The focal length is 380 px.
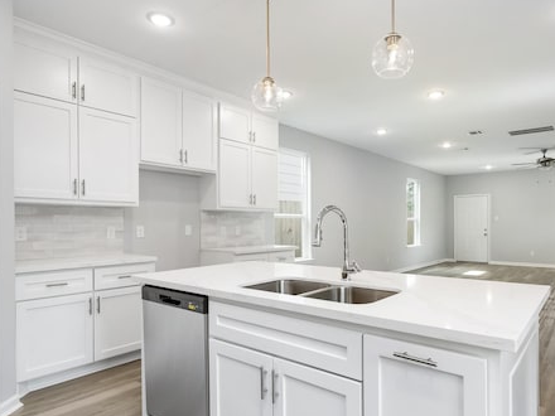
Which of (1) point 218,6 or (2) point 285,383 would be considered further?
(1) point 218,6

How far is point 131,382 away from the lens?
2.88 metres

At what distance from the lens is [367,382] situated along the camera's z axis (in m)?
1.24

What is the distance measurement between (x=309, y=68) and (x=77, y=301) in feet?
9.04

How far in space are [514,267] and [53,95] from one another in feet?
32.9

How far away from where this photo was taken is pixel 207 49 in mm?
3271

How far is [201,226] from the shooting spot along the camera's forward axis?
4.40 metres

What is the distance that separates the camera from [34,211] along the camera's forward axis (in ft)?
10.3

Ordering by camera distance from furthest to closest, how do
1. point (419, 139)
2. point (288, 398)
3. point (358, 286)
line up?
1. point (419, 139)
2. point (358, 286)
3. point (288, 398)

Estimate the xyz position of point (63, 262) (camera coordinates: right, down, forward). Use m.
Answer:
(-1.60, 0.42, 2.99)

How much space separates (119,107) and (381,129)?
3700 mm

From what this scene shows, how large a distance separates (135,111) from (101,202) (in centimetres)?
86

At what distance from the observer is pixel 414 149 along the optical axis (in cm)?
713

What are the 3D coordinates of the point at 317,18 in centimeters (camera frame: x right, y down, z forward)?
(29, -132, 270)

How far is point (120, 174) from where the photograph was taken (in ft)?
11.0

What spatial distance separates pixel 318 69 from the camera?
11.8 feet

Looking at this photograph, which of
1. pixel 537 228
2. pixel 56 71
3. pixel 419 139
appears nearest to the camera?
pixel 56 71

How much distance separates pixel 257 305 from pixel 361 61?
259 centimetres

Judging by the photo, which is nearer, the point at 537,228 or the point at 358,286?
the point at 358,286

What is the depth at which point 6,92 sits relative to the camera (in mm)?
2546

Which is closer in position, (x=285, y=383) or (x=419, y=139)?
(x=285, y=383)

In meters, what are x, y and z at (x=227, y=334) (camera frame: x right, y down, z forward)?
(-0.22, 0.58, 1.73)

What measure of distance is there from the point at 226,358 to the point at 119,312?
178cm
